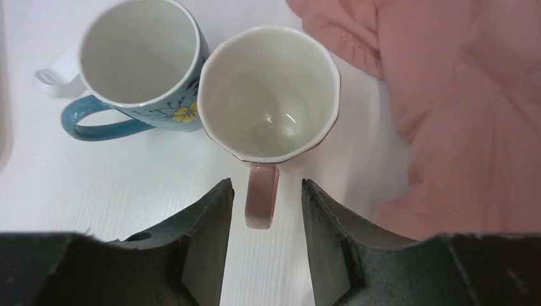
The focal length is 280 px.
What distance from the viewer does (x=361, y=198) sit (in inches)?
9.80

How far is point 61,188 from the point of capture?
0.266 meters

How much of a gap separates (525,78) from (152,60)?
23.5cm

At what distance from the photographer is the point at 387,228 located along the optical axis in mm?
169

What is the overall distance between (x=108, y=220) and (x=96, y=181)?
1.62 inches

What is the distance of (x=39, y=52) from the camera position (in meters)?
0.298

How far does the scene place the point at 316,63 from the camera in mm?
162

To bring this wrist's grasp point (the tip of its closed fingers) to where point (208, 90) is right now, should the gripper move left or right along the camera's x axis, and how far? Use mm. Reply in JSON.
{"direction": "left", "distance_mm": 34}

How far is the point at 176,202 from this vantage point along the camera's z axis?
25.8 cm

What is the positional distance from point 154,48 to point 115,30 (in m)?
0.027

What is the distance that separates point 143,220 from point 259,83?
0.553 feet

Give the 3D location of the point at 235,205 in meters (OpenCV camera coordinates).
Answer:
(-0.031, 0.048, 0.254)

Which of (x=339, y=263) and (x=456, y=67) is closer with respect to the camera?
(x=339, y=263)

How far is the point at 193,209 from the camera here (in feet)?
0.328

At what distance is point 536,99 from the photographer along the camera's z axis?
0.133 meters

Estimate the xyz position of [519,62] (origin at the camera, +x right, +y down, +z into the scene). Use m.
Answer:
(0.124, -0.045, 0.136)

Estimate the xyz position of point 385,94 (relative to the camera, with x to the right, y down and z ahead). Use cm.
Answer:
(11.3, -5.8, 26.8)

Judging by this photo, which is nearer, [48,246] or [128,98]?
[48,246]

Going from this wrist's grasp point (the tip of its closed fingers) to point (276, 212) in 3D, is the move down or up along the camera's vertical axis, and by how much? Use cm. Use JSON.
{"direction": "down", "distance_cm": 3.7}

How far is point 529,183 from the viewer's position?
0.477ft

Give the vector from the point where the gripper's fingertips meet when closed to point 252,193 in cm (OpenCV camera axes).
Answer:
(-0.8, 0.6, 0.8)

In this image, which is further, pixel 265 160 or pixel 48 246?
pixel 265 160

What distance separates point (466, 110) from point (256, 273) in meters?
0.201

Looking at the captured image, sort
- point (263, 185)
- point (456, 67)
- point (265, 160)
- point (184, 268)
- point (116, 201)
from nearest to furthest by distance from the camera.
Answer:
point (184, 268) → point (265, 160) → point (263, 185) → point (456, 67) → point (116, 201)

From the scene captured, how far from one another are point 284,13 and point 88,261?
0.307m

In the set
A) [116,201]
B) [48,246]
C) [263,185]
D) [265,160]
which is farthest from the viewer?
[116,201]

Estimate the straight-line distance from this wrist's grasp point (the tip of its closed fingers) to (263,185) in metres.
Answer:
0.009
